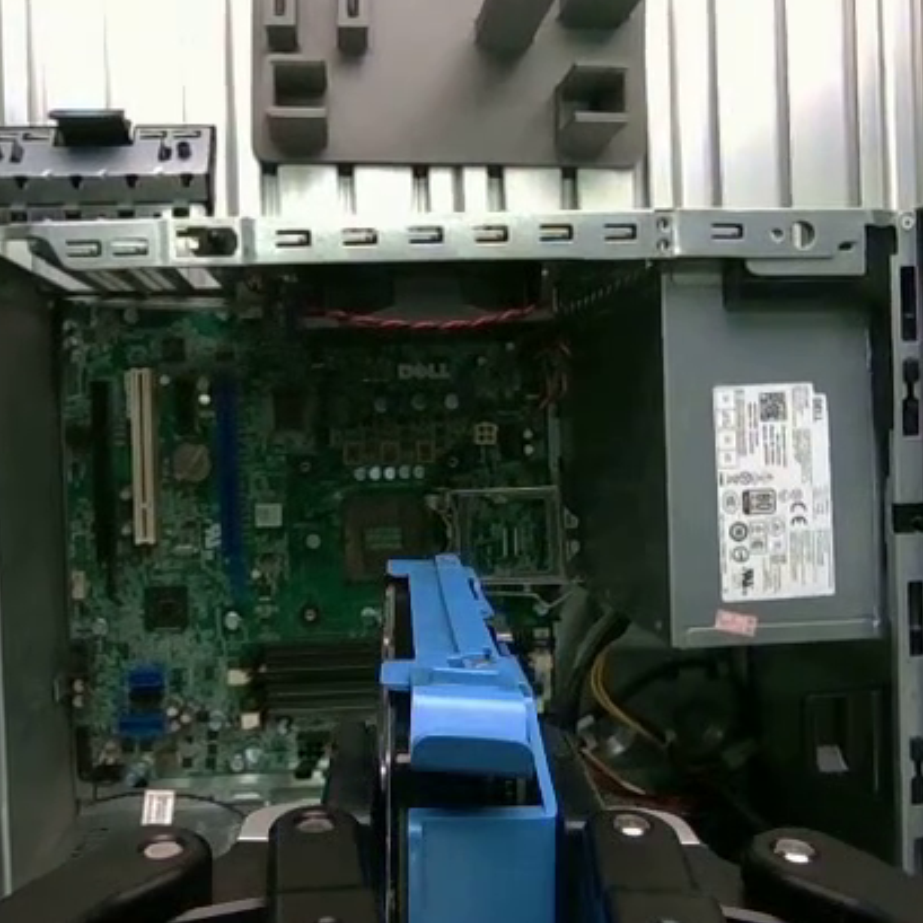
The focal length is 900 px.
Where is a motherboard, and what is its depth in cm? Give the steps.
Position in the image: (253, 456)
Endpoints: (68, 546), (571, 531)
Apparent span = √((571 − 68)² + (546 − 531)²) = 503 px
Actual span ≈ 24.8 cm
Distance from the camera = focal length × actual span ÷ apparent span = 900 × 24.8 ÷ 503 = 44.4 cm
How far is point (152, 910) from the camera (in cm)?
9.8
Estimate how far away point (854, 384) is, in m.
0.321
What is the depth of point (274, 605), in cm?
44.8
